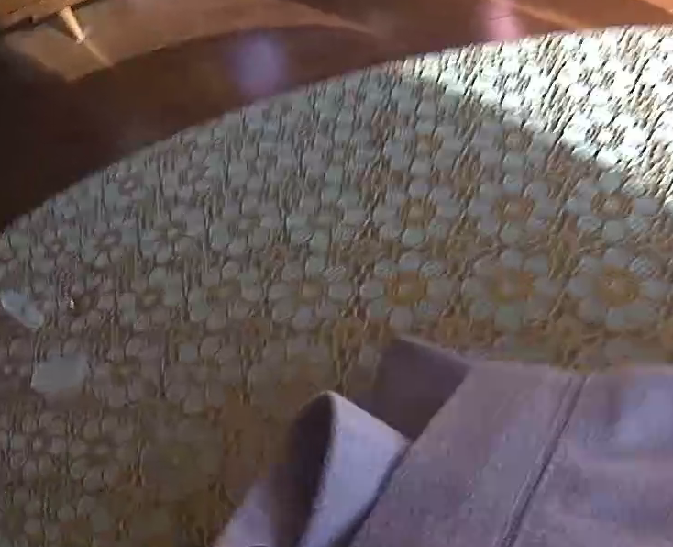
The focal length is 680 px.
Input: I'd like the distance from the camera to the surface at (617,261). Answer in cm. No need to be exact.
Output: 28 cm
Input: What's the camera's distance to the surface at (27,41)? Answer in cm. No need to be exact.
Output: 204 cm
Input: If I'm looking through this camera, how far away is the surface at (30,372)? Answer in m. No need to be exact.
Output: 0.36 m
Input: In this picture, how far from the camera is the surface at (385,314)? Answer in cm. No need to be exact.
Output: 30 cm
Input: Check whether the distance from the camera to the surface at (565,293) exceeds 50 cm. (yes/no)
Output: no
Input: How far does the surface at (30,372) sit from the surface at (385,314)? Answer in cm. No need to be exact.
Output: 21 cm
